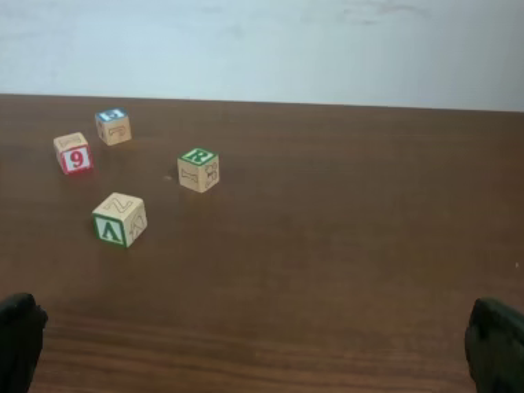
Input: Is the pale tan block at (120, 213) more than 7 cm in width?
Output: no
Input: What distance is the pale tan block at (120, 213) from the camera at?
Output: 35.8 cm
